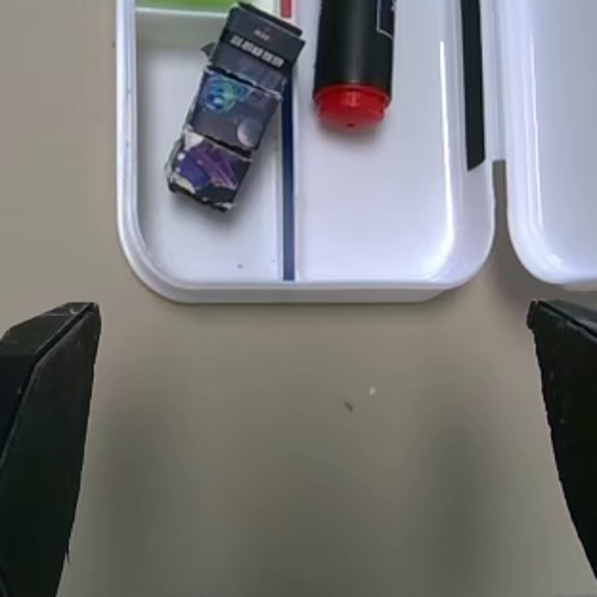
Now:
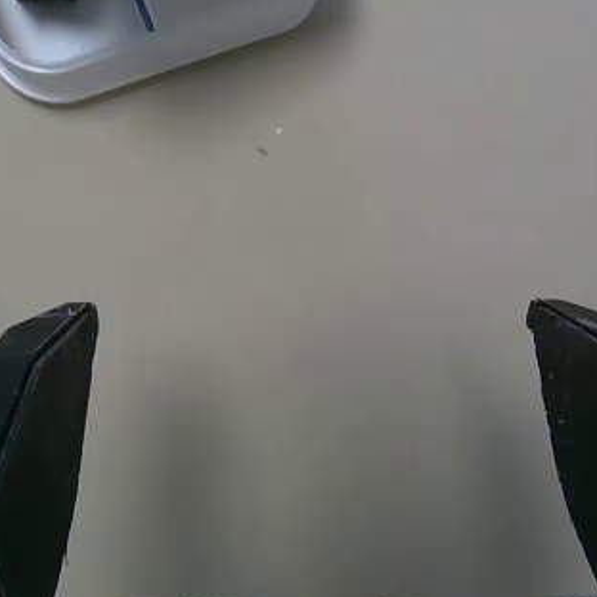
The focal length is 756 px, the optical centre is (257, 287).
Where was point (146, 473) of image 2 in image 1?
out of view
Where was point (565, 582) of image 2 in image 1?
out of view
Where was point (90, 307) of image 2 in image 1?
on the gripper
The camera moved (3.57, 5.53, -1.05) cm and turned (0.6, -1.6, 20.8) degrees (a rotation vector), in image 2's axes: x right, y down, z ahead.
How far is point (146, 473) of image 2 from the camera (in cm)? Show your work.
Same point in image 1: out of view, so can't triangulate
Depth by eye ≈ 18.3 cm
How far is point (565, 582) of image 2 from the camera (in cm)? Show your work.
Same point in image 1: out of view, so can't triangulate
Depth by eye ≈ 19.2 cm
